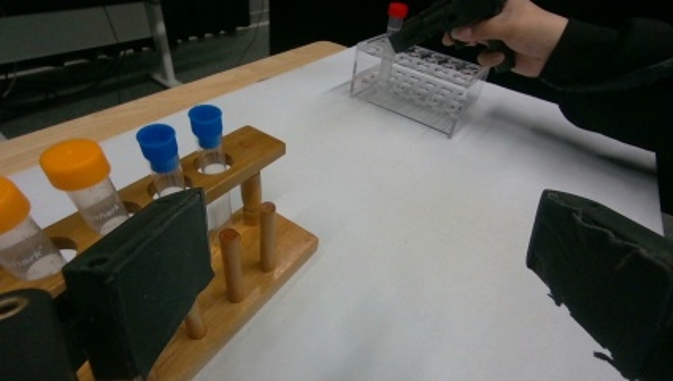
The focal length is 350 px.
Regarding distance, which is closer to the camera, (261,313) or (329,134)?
(261,313)

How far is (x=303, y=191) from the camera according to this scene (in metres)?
0.32

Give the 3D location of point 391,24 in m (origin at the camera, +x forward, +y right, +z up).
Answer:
(0.413, 0.066, 0.200)

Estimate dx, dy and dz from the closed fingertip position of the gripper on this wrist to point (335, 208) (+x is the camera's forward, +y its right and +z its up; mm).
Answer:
(197, -10, -8)

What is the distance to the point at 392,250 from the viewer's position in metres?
0.28

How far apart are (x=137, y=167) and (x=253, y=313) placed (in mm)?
196

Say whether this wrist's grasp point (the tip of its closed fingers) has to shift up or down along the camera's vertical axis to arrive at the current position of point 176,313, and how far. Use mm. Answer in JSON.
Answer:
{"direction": "down", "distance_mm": 20}

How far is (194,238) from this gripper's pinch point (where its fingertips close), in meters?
0.05

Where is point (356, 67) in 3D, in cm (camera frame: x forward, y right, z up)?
(45.9, 2.6, 16.5)

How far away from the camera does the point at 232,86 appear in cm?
51.8

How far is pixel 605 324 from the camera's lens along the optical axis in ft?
0.23

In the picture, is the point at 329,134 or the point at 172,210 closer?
the point at 172,210

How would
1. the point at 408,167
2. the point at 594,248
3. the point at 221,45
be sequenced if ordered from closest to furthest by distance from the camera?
the point at 594,248 → the point at 408,167 → the point at 221,45

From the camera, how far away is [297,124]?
41.7cm

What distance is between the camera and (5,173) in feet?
1.07

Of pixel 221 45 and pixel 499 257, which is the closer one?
pixel 499 257

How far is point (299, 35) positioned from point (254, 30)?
1.28 m

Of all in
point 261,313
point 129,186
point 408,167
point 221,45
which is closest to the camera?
point 129,186

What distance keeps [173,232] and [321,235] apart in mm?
214

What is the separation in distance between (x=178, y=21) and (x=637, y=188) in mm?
2446

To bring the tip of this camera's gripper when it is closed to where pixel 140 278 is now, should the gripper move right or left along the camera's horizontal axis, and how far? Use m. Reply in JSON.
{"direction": "left", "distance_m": 0.045}

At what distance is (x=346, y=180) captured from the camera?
344mm

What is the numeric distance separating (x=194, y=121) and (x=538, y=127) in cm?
47.2

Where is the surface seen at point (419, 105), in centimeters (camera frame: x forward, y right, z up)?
(45.4, 10.9, 11.3)

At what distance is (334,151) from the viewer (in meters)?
0.38

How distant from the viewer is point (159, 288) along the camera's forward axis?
6.9cm

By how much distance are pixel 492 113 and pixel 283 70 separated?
0.34 m
